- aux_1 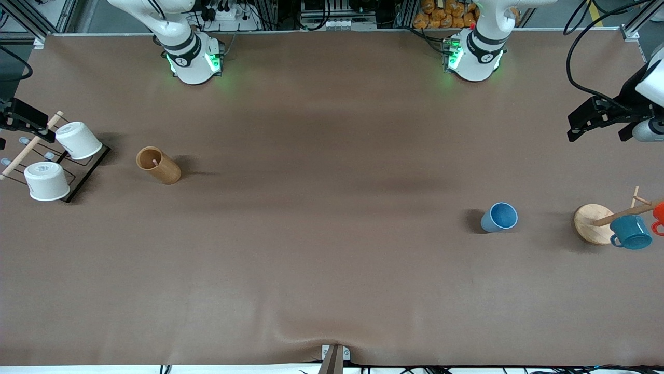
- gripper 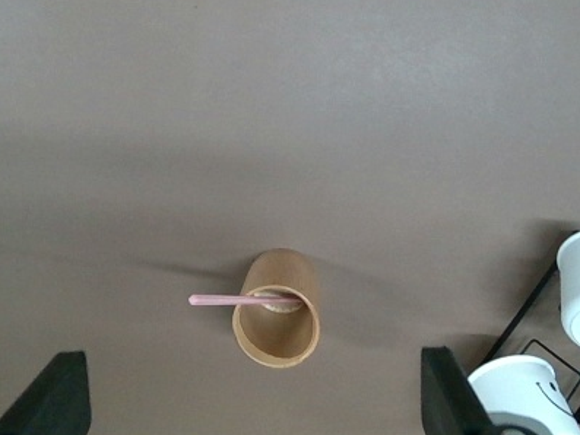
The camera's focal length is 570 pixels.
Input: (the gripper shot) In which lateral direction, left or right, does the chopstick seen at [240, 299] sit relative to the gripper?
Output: left
